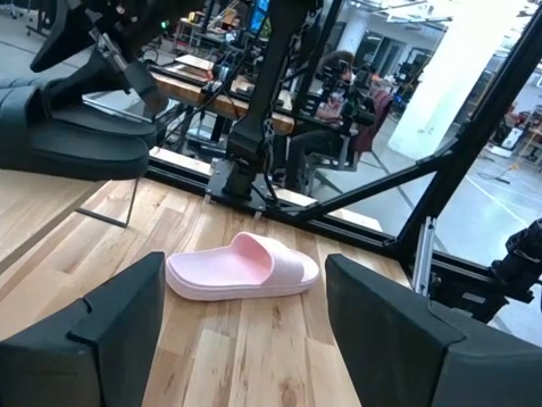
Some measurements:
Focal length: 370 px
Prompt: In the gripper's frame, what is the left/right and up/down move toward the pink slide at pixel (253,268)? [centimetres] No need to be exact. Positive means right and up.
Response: (4, -21)

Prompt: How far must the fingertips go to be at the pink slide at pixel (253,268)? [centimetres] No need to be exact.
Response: 44

